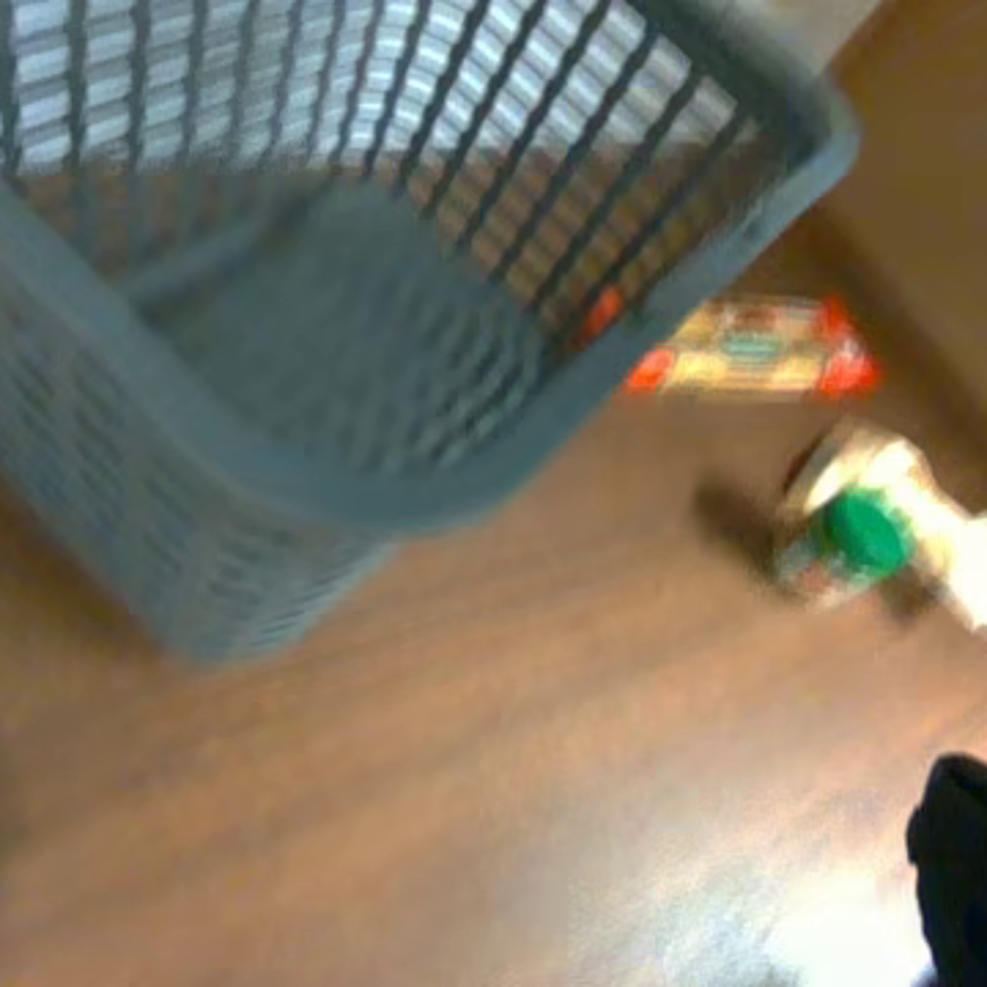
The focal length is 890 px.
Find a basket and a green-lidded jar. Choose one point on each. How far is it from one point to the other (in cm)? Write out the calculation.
Basket: pixel (311, 234), depth ≈ 62.0 cm
Green-lidded jar: pixel (848, 549), depth ≈ 61.0 cm
Offset across the image ≈ 43.1 cm
Depth offset = 62.0 − 61.0 = 1.0 cm
Straight-line distance = √(offset across the image² + depth offset²) = √(43.1² + 1.0²) = 43.1 cm
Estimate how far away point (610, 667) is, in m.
0.58
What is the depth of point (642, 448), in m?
0.69
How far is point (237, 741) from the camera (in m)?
0.46
